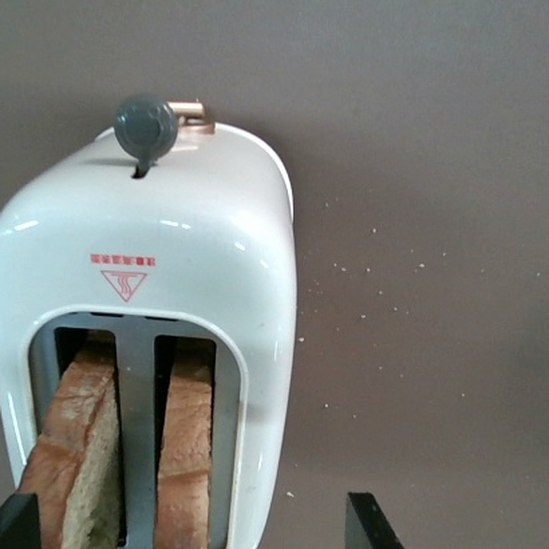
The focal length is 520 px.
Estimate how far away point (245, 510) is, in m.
0.247
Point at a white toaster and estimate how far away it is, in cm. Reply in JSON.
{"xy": [180, 251], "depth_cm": 18.9}
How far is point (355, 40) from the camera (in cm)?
29.9
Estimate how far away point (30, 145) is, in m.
0.335
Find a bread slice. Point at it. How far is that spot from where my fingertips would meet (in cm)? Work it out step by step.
Where the fingertips would meet: pixel (195, 502), depth ≈ 16.4 cm
Bread slice: pixel (180, 542), depth ≈ 16.9 cm
Ahead = object depth − fingertip depth = 16.9 − 16.4 = 0.5 cm
Right of the fingertips ≈ -0.5 cm
Down from the fingertips ≈ 1.5 cm
Distance = √(ahead² + right² + down²) = √(0.5² + (-0.5)² + 1.5²) = 1.7 cm
